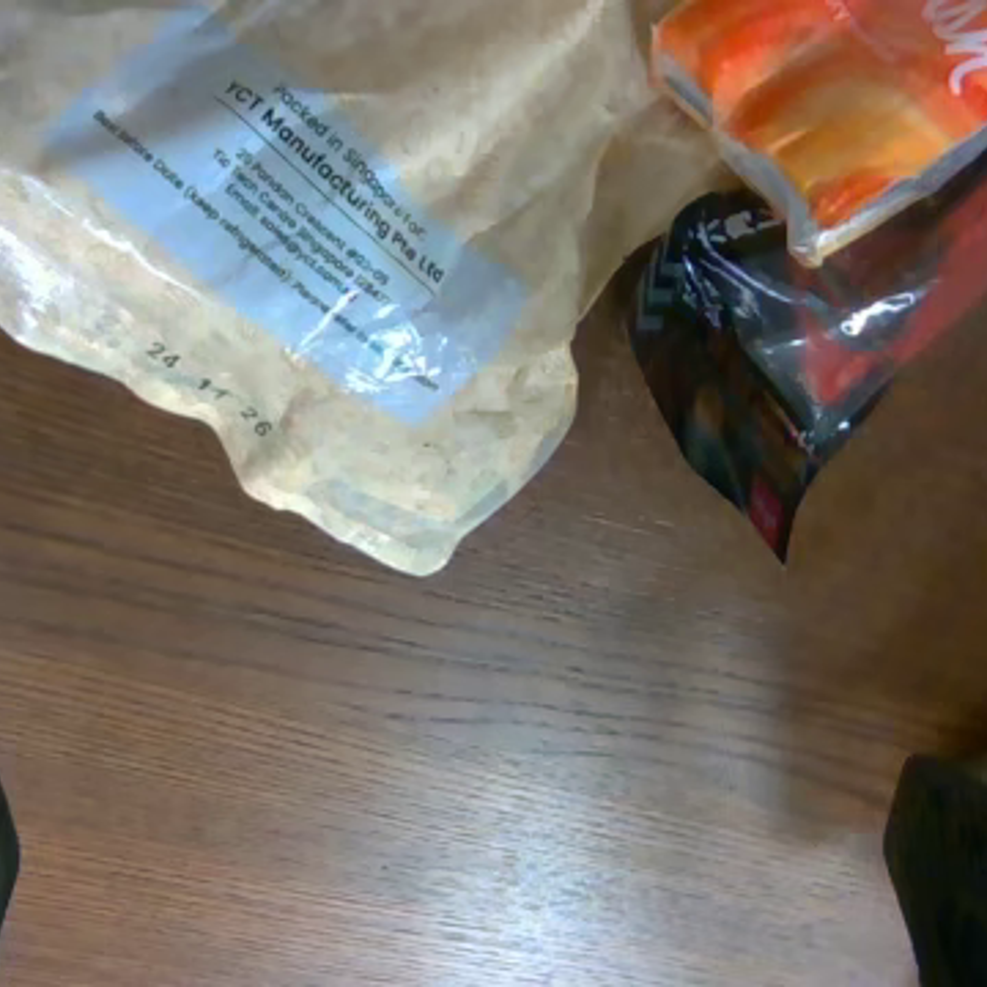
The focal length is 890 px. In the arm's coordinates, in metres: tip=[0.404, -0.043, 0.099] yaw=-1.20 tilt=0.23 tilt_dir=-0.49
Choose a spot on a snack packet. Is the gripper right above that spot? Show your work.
Snack packet: at (854, 94)
Where the gripper would land: (374, 525)
Gap right in the picture ≈ 0.073 m
Gap up in the picture ≈ 0.080 m
Picture right, in the arm's axes = (cos(yaw), sin(yaw)) = (cos(-1.20), sin(-1.20)) = (0.362, -0.932)
Picture up, in the arm's axes = (-sin(yaw), cos(yaw)) = (0.932, 0.362)
Move = gap right × picture right + gap up × picture up = 0.073 × (0.362, -0.932) + 0.080 × (0.932, 0.362) = (0.101, -0.039) m
New position = tip + move = (0.404, -0.043) + (0.101, -0.039) = (0.505, -0.082) m
Length of the move = √(0.101² + (-0.039)²) = 0.108 m
Lined up (within 0.02 m)? 0.108 ≥ 0.02, so no
